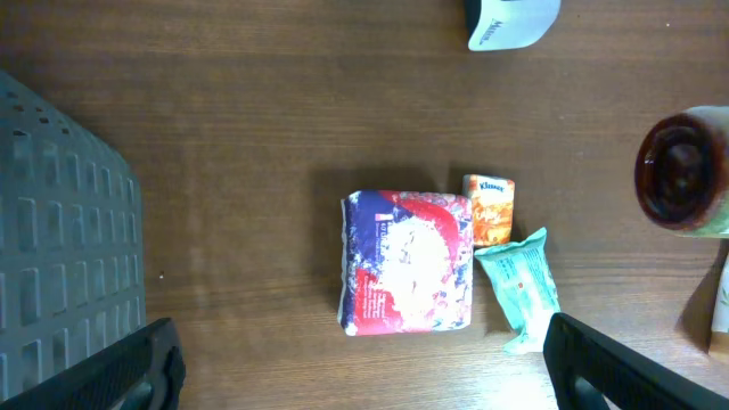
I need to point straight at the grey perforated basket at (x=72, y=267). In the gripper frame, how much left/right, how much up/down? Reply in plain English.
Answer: The alignment correction needed for the grey perforated basket at (x=72, y=267) in the end effector's frame is 19.0 centimetres to the left and 6.8 centimetres down.
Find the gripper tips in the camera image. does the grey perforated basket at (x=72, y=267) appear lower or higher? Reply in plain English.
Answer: The grey perforated basket at (x=72, y=267) is higher in the camera image.
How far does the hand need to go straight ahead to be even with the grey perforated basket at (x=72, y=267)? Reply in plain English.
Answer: The fingertips would come level with the grey perforated basket after a forward move of 12.4 centimetres.
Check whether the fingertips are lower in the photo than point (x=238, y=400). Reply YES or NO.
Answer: NO.
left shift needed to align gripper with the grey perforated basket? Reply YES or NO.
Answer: YES
